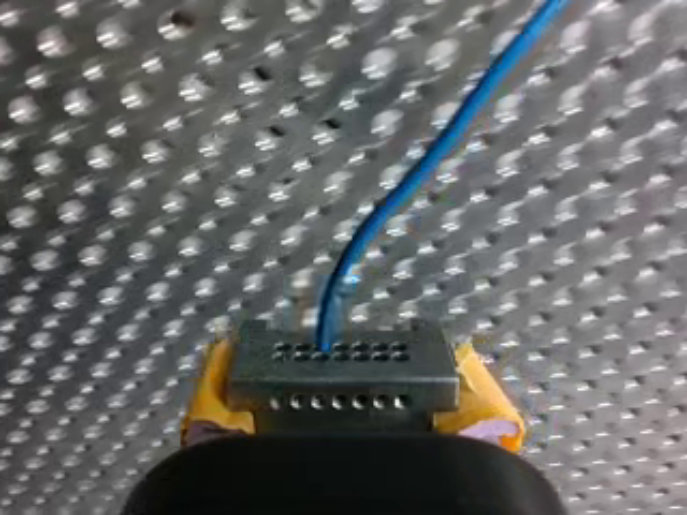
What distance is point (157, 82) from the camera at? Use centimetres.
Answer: 21.1cm
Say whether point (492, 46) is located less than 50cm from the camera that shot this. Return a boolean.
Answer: True
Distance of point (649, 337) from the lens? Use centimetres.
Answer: 26.5cm
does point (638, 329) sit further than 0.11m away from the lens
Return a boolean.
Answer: True
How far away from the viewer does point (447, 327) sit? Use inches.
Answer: 10.5in
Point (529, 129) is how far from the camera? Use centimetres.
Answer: 21.6cm
